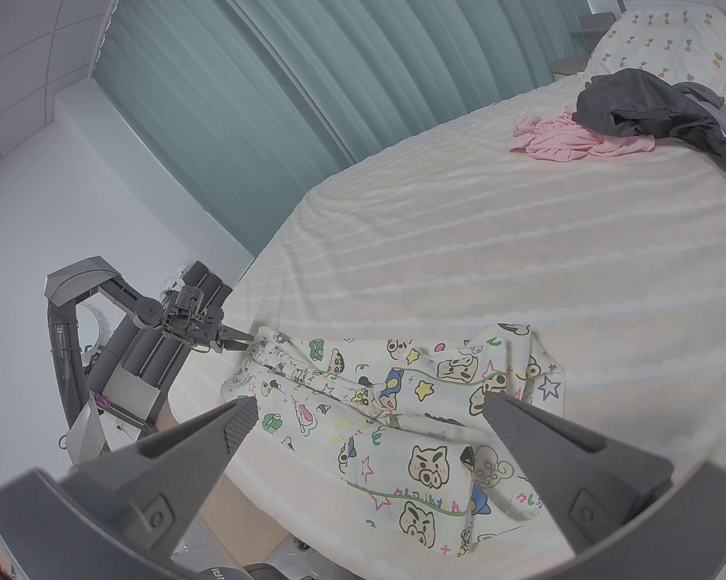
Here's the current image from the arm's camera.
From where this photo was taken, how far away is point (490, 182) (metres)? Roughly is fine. 0.47
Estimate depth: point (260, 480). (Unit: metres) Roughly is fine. 0.31
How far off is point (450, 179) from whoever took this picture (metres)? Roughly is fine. 0.58
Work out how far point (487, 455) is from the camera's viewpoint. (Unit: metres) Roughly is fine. 0.20
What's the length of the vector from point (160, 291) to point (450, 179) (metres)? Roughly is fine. 2.55
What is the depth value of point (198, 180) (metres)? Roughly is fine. 1.90
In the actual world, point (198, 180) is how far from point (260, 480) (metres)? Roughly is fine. 2.51
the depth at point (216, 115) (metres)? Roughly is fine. 1.39
